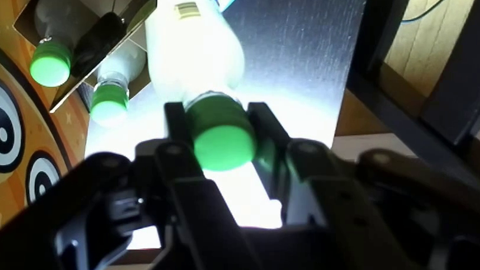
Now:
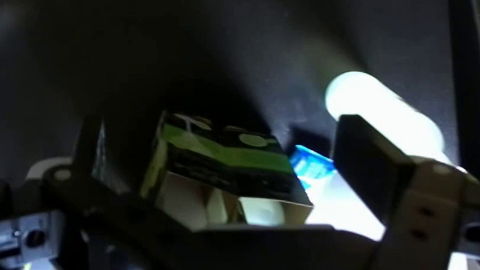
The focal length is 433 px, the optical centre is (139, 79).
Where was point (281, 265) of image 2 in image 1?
on the gripper
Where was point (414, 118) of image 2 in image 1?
out of view
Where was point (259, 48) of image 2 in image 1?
out of view
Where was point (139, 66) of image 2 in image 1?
out of view
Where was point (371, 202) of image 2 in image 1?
on the gripper
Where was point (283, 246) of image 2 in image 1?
on the gripper
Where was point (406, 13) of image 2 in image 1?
out of view
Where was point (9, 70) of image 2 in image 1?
out of view
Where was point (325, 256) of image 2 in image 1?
on the gripper
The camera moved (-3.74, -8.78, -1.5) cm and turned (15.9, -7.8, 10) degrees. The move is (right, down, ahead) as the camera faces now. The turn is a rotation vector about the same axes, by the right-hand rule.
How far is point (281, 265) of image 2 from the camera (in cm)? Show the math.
Same point in image 1: it moves with the camera, so can't triangulate
Estimated depth ≈ 8.5 cm
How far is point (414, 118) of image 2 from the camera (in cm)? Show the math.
Same point in image 1: out of view, so can't triangulate
Estimated depth ≈ 29.6 cm
